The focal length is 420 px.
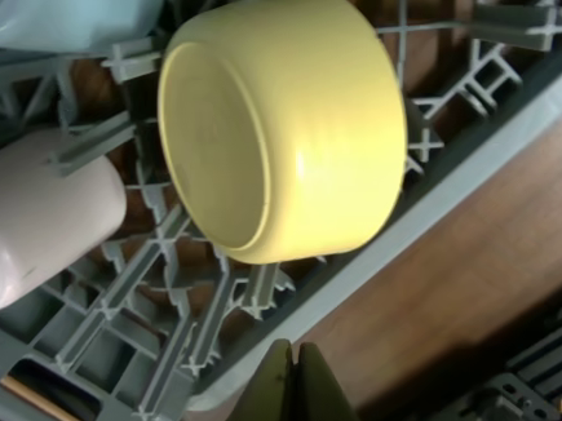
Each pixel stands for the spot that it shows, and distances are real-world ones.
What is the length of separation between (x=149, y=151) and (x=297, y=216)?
0.143 meters

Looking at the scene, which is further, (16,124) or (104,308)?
(16,124)

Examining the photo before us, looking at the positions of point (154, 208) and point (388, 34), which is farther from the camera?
point (154, 208)

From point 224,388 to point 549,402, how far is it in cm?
23.3

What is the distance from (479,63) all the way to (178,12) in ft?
0.518

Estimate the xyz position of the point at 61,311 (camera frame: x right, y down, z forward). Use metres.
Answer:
(-0.162, 0.075, 0.312)

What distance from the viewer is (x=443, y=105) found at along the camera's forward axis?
0.231 m

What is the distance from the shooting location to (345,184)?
0.475 ft

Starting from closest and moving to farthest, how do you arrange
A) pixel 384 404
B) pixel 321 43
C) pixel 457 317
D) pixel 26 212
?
pixel 321 43, pixel 26 212, pixel 457 317, pixel 384 404

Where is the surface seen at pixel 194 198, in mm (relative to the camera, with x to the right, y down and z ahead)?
(-37, -5, 182)

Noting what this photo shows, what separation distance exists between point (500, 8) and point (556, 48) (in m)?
0.062

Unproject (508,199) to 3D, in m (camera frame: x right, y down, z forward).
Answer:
(0.143, -0.007, 0.258)

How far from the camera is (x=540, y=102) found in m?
0.203

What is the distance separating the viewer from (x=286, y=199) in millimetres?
139

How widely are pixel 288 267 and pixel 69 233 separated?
0.138 meters

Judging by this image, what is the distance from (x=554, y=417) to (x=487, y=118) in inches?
8.71

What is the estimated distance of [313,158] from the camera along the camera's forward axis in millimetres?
135

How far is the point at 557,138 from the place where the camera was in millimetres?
239

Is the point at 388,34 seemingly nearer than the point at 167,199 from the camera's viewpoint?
Yes

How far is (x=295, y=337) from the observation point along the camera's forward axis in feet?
0.951

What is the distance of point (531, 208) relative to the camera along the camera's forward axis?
0.259 metres

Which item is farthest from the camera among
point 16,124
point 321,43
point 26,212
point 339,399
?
point 16,124

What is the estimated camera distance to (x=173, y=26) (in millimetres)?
223
